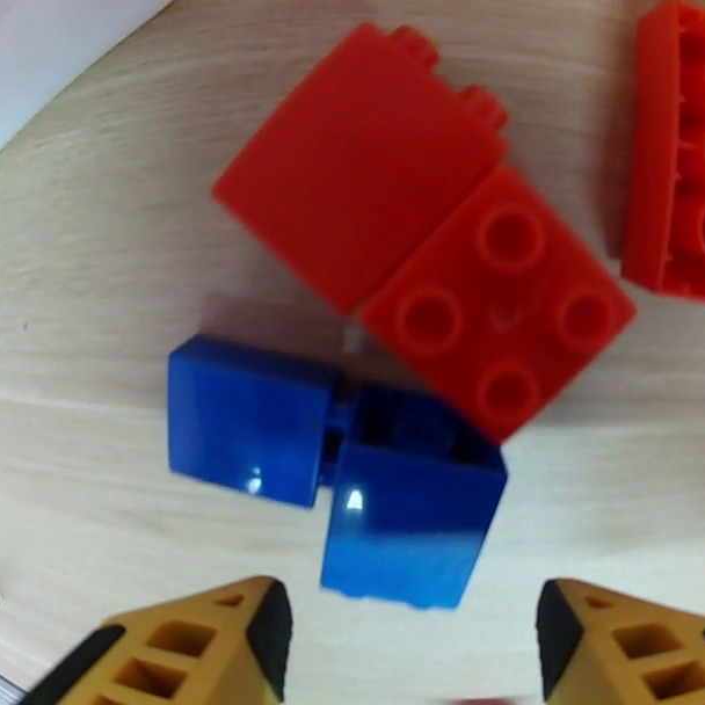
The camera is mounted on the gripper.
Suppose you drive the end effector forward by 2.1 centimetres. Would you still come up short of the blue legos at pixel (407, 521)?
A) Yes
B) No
B
